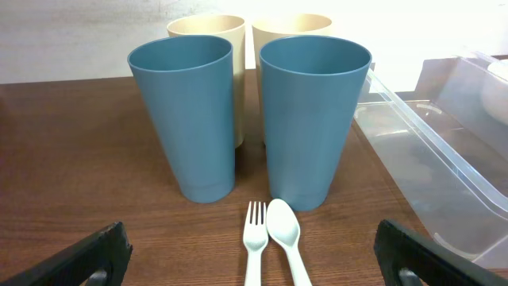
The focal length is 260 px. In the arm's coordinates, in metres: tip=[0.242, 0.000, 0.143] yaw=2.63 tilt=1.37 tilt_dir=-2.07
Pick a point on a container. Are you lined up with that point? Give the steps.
Container: at (456, 132)
Going straight down, the gripper lands: below the picture
Gap right in the picture ≈ 0.302 m
Gap up in the picture ≈ 0.268 m
Picture right, in the arm's axes = (cos(yaw), sin(yaw)) = (cos(2.63), sin(2.63)) = (-0.872, 0.490)
Picture up, in the arm's axes = (-sin(yaw), cos(yaw)) = (-0.490, -0.872)
Move = gap right × picture right + gap up × picture up = 0.302 × (-0.872, 0.490) + 0.268 × (-0.490, -0.872) = (-0.395, -0.086) m
Goal = tip + move = (0.242, 0.000) + (-0.395, -0.086) = (-0.153, -0.086) m
Distance to move = √((-0.395)² + (-0.086)²) = 0.404 m
Lined up (within 0.02 m)? 0.404 ≥ 0.02, so no
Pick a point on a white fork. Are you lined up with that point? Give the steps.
White fork: at (255, 229)
Going straight down, the gripper lands: below the picture
Gap right in the picture ≈ -0.004 m
Gap up in the picture ≈ 0.102 m
Picture right, in the arm's axes = (cos(yaw), sin(yaw)) = (cos(2.63), sin(2.63)) = (-0.872, 0.490)
Picture up, in the arm's axes = (-sin(yaw), cos(yaw)) = (-0.490, -0.872)
Move = gap right × picture right + gap up × picture up = -0.004 × (-0.872, 0.490) + 0.102 × (-0.490, -0.872) = (-0.046, -0.091) m
Goal = tip + move = (0.242, 0.000) + (-0.046, -0.091) = (0.196, -0.091) m
Distance to move = √((-0.046)² + (-0.091)²) = 0.102 m
Lined up (within 0.02 m)? 0.102 ≥ 0.02, so no
